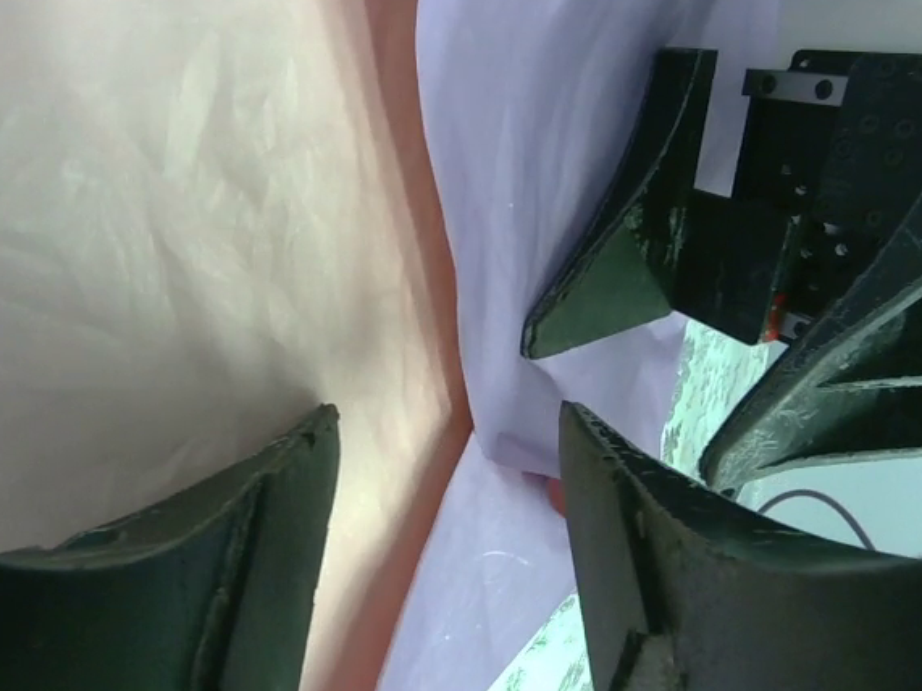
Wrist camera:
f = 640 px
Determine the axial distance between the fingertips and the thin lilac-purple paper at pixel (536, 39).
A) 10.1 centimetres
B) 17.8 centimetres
A)

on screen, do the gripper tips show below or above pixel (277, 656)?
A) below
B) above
B)

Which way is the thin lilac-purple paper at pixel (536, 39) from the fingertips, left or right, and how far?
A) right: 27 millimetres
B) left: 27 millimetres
A)

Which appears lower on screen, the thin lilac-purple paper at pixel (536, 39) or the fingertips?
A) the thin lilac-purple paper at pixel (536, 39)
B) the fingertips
B)

